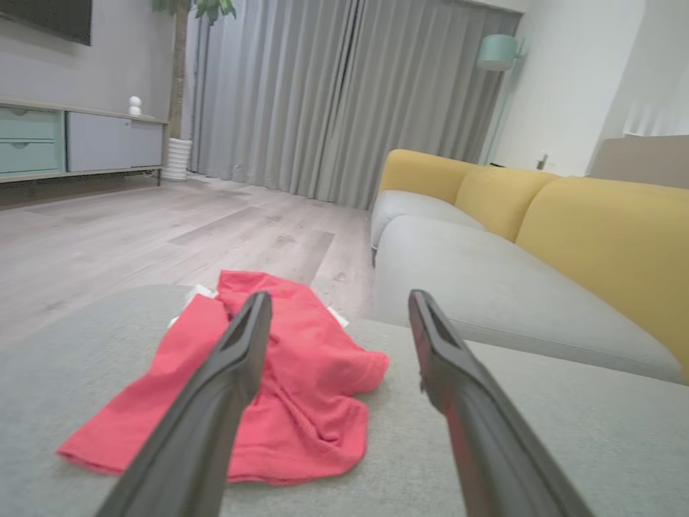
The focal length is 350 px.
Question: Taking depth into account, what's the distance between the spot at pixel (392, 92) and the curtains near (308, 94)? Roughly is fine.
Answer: 79 centimetres

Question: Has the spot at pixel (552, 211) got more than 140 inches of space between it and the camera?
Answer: No

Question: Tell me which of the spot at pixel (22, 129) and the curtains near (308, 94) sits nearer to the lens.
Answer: The spot at pixel (22, 129)

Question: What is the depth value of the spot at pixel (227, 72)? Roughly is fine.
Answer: 342 centimetres

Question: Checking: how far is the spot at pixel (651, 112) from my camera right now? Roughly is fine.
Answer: 158 centimetres

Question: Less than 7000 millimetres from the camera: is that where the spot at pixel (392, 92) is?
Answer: Yes

